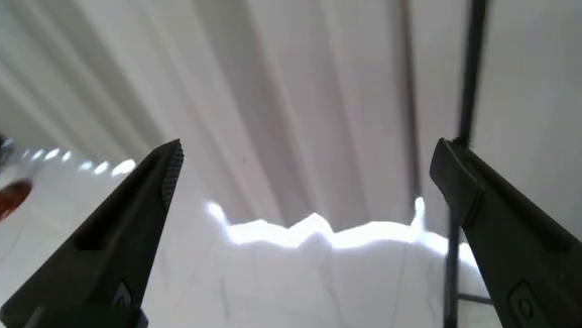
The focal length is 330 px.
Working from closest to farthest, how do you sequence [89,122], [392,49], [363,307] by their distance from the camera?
[392,49], [363,307], [89,122]

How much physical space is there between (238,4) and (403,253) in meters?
0.96

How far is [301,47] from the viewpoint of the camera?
81.0cm

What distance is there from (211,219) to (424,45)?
44.65 inches

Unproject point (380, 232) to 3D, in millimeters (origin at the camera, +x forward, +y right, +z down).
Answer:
(1241, 336, 258)

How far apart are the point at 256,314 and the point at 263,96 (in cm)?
79.2

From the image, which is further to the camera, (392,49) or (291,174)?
(291,174)

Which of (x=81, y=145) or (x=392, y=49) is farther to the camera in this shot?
(x=81, y=145)

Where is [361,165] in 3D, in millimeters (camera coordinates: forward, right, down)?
(1068, 228, 5)

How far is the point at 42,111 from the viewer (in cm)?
178.5

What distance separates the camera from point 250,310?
48.05 inches

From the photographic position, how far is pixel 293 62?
845mm

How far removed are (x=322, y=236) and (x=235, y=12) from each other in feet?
2.87

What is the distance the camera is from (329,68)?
0.83 m

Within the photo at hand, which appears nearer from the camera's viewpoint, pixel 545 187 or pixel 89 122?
pixel 545 187

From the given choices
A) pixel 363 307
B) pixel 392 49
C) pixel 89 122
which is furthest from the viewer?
pixel 89 122

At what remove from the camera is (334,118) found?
95.5cm

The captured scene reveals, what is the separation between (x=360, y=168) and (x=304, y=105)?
29.7cm

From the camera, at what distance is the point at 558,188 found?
0.87 m

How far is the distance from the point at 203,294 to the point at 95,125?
3.547ft

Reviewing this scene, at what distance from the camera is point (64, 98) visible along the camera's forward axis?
5.278ft

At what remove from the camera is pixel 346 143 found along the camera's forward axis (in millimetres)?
1014

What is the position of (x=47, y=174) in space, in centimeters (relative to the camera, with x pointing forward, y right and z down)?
(208.4, -158.7, 6.6)
